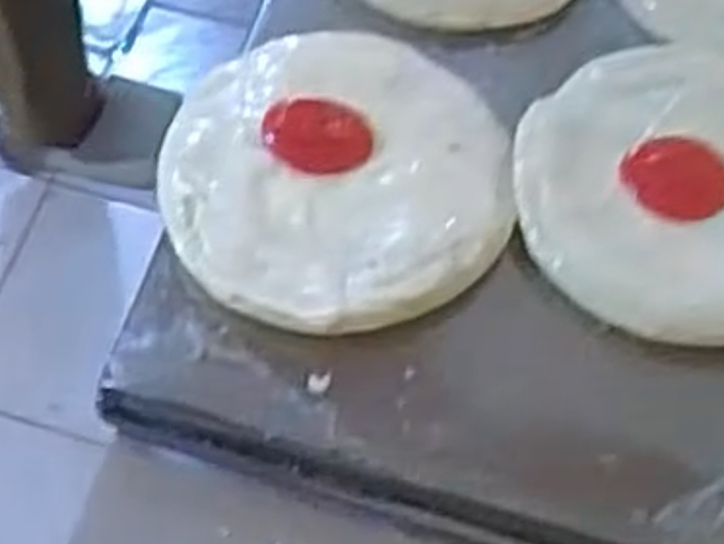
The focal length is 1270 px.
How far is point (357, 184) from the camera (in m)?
0.551
